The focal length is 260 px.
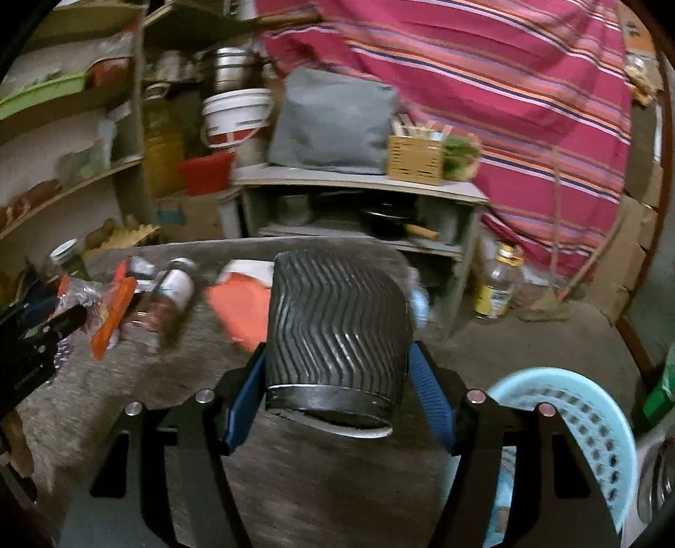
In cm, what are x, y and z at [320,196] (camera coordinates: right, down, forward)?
(-6.3, -28.0, 92.4)

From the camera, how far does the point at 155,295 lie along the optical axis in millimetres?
267

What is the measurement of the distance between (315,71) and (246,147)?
1.309 feet

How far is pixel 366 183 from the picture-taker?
0.69m

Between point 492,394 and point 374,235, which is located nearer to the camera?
point 492,394

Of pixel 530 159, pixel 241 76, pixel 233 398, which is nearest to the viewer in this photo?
pixel 233 398

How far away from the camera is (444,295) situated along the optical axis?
3.008 feet

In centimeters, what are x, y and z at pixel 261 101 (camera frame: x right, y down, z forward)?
(-30.0, -67.6, 83.5)

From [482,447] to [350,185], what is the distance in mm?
713

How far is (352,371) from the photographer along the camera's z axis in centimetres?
8.8

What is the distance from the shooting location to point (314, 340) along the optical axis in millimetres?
95

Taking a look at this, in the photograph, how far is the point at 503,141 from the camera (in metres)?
0.83

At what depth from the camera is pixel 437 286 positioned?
0.99 m

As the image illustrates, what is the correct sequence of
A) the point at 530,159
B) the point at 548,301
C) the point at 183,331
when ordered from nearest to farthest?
the point at 183,331, the point at 530,159, the point at 548,301

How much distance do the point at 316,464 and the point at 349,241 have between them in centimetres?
36.0

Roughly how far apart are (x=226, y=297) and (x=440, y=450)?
25.8cm

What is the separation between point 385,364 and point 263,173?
0.88 meters

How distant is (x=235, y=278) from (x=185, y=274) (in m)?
0.10

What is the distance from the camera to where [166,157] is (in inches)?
31.71

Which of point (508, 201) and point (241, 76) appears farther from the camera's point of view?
point (508, 201)

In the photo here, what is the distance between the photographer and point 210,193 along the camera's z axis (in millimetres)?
795

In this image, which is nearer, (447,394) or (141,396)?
(447,394)

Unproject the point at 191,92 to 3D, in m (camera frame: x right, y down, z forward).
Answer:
(-0.664, -0.822, 0.834)
